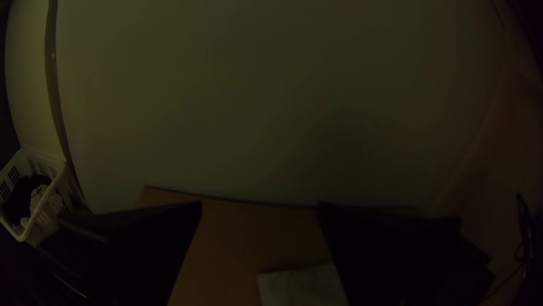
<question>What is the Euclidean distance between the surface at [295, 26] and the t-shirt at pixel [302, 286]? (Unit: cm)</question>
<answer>60.2 cm</answer>
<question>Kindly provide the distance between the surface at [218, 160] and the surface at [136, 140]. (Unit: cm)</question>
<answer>24.8 cm</answer>
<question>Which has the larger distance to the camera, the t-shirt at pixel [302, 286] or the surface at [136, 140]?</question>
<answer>The surface at [136, 140]</answer>
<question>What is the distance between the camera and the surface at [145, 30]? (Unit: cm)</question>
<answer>32.3 cm</answer>
